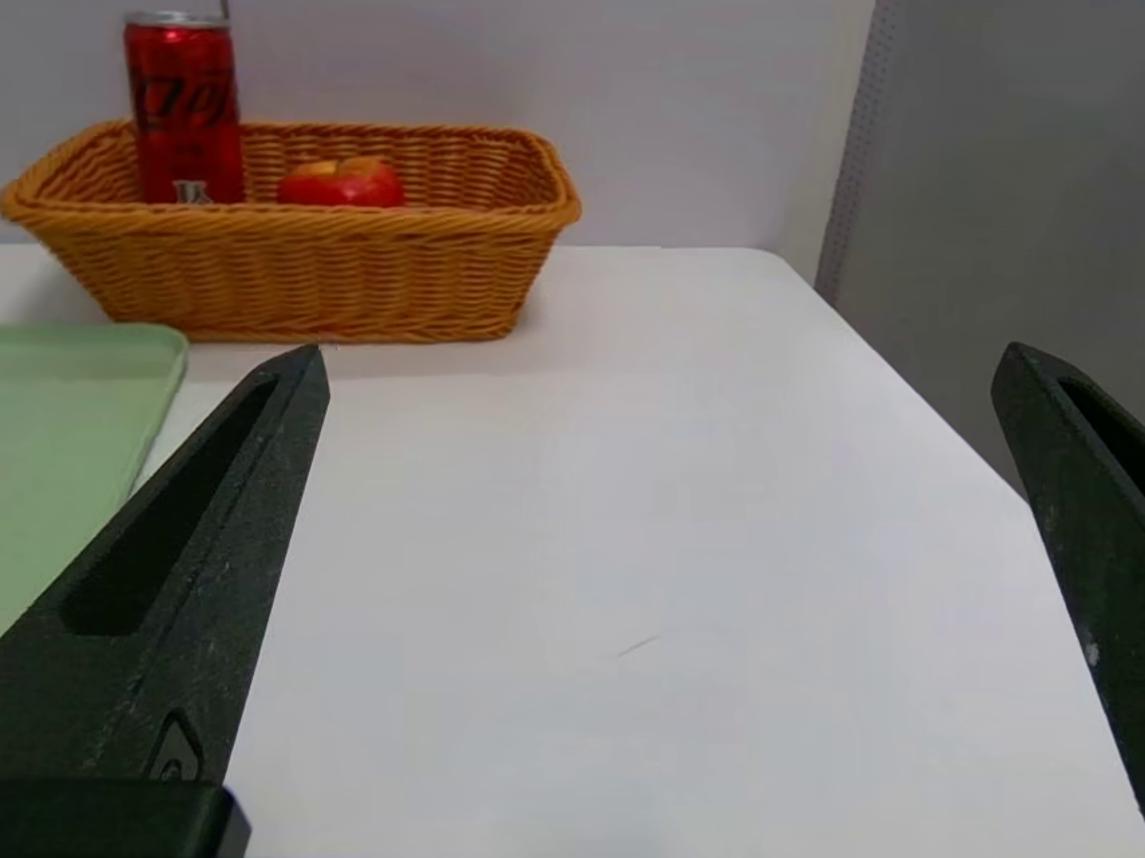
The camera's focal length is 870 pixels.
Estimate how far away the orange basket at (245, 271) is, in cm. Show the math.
True size ~ 25.3 cm
Edge pixels: (28, 230), (555, 235)
Size in the image = sqrt((555 - 28)**2 + (235 - 230)**2) = 527 px
Depth = focal length * true size / size in the image = 870 * 25.3 / 527 = 41.8 cm
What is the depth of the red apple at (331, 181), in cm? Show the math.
True size ~ 6.9 cm
Edge pixels: (281, 181), (400, 181)
Size in the image = 400 - 281 = 119 px
Depth = focal length * true size / size in the image = 870 * 6.9 / 119 = 50.4 cm
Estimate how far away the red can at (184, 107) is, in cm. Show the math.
True size ~ 5.2 cm
Edge pixels: (134, 112), (235, 103)
Size in the image = sqrt((235 - 134)**2 + (112 - 103)**2) = 101 px
Depth = focal length * true size / size in the image = 870 * 5.2 / 101 = 44.8 cm
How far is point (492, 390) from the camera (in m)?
0.46
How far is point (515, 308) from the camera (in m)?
0.51
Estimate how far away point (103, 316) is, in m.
0.50
